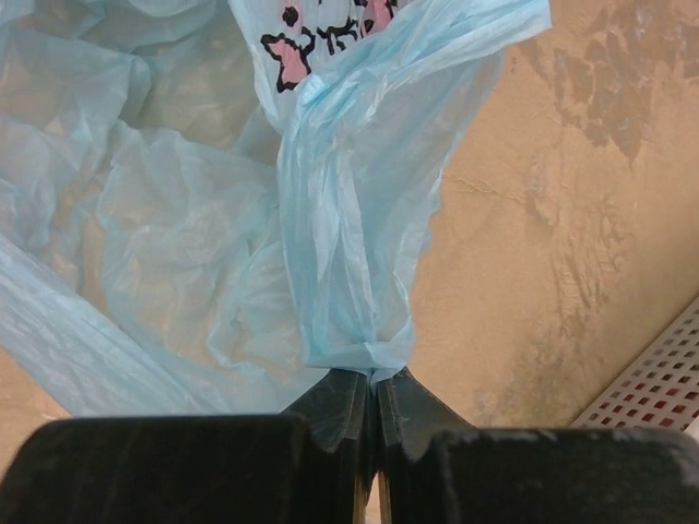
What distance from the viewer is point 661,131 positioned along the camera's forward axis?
31.3 centimetres

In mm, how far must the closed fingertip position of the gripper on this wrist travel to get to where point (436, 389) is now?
156

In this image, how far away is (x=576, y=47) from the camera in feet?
0.963

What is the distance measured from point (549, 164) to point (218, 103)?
0.660ft

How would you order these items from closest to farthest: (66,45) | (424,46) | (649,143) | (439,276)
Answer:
1. (424,46)
2. (66,45)
3. (439,276)
4. (649,143)

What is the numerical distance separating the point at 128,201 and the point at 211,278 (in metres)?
0.055

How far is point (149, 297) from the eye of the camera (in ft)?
0.801

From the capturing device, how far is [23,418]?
23.9 cm

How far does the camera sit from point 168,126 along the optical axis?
0.241 m

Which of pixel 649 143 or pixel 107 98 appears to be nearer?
pixel 107 98

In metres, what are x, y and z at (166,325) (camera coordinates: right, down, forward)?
(-0.092, 0.033, 0.246)

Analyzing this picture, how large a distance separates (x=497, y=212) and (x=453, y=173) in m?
0.038

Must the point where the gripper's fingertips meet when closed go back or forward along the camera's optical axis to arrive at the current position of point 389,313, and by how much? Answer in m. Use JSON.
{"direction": "back", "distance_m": 0.036}

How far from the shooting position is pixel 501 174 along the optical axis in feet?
0.946

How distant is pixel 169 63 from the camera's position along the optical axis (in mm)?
240

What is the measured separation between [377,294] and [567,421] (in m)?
0.265

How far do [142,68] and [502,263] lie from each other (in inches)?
8.88

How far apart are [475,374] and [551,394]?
0.060 metres

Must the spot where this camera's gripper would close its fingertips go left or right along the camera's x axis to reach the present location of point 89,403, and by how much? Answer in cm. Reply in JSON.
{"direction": "left", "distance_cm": 8.8}

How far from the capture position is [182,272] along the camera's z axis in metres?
0.247

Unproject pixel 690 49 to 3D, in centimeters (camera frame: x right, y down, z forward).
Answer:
(23.8, -14.8, 31.4)

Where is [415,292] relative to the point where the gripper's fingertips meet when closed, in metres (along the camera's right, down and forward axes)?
(0.032, -0.010, 0.133)

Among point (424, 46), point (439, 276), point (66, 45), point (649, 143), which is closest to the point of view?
point (424, 46)

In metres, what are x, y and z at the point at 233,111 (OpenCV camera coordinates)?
(-0.059, -0.077, 0.247)

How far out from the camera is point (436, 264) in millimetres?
283

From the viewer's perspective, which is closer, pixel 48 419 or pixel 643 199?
pixel 48 419

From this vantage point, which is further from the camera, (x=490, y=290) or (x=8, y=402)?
(x=490, y=290)
